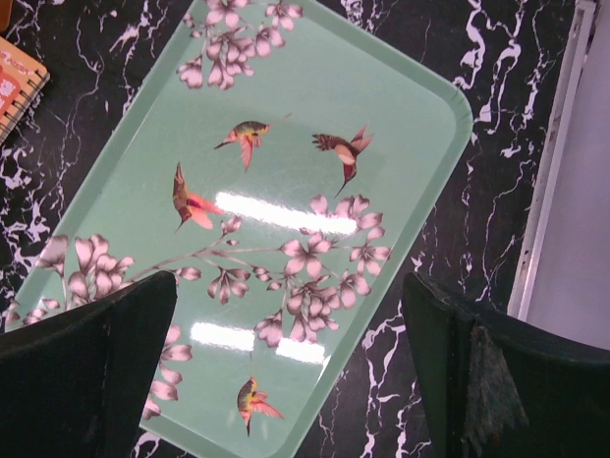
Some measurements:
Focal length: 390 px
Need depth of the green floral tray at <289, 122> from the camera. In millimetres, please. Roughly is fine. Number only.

397

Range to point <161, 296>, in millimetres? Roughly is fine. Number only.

132

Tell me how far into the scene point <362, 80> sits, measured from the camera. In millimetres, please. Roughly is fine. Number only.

402

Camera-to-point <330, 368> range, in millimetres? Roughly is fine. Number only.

390

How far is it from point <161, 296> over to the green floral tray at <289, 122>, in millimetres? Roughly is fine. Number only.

297

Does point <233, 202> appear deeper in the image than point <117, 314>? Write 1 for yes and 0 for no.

1

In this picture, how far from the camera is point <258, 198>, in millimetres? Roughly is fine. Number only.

392

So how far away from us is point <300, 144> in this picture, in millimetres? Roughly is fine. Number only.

396

